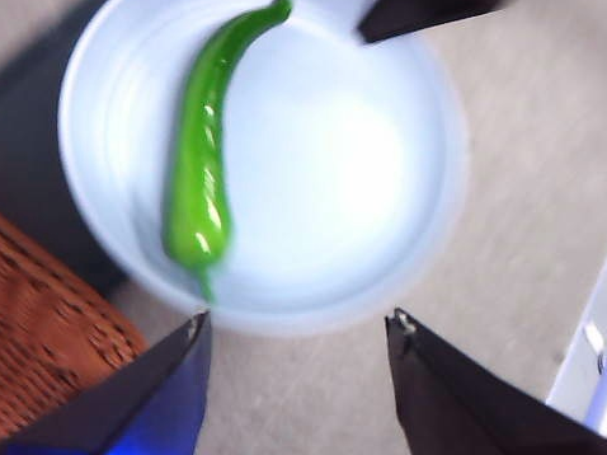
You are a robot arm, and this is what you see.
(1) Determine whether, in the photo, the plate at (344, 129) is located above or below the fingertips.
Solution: Above.
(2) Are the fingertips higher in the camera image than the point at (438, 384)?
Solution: Yes.
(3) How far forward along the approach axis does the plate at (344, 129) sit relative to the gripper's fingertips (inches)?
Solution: 9.4 in.
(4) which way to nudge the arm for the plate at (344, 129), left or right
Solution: Right.
